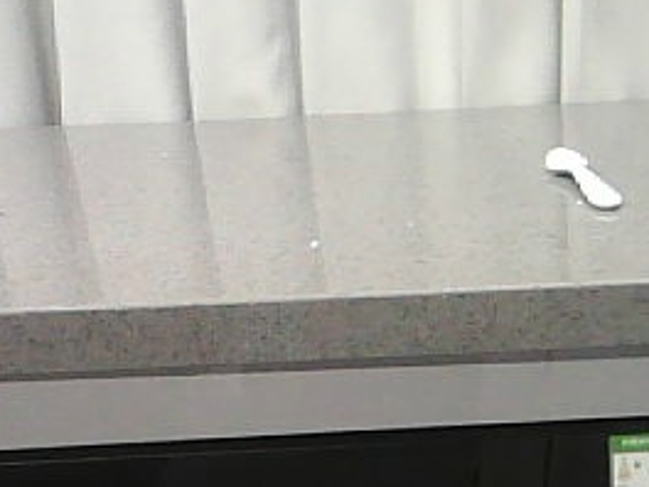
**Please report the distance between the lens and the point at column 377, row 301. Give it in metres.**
0.697 m.

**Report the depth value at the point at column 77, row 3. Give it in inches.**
52.2 in.

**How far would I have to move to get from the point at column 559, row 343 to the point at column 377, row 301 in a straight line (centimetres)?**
10.8 cm.

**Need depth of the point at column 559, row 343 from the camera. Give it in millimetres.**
697 mm.

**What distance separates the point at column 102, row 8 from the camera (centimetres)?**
132.4 cm.

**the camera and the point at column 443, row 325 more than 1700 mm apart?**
Nope.

